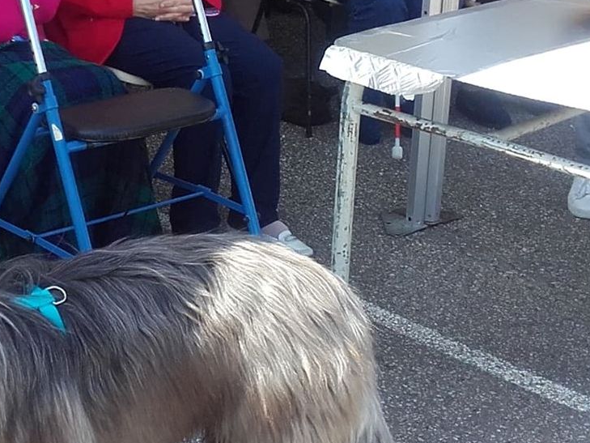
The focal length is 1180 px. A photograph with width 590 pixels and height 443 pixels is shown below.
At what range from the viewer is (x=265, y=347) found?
2.37 metres

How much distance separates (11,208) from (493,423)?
5.35 feet

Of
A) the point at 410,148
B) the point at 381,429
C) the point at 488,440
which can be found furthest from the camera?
the point at 410,148

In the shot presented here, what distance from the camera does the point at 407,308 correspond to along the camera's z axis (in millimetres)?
3992

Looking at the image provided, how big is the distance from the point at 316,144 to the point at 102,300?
324 cm

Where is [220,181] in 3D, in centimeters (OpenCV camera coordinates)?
(-31, -17, 489)

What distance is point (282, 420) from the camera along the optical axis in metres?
2.39

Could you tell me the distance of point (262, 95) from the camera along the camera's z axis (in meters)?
4.24

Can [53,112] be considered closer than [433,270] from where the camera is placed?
Yes

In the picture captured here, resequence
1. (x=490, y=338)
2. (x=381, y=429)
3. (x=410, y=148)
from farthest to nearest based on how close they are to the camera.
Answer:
(x=410, y=148), (x=490, y=338), (x=381, y=429)

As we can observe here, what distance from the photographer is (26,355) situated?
2182 mm

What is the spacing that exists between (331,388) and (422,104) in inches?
85.8

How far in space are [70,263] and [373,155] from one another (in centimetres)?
309

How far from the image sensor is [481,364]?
3656mm

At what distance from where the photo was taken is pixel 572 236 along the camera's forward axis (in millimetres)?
4626

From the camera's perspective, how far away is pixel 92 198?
3.90 metres

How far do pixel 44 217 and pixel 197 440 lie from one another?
45.3 inches

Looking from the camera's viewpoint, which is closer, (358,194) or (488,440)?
(488,440)

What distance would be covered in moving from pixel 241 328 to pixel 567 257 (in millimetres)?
2361

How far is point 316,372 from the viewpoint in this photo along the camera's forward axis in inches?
94.3

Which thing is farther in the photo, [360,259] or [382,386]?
[360,259]

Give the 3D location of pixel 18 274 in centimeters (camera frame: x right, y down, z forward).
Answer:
(-56, 11, 238)

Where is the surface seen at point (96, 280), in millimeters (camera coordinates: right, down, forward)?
(-400, 119, 2365)
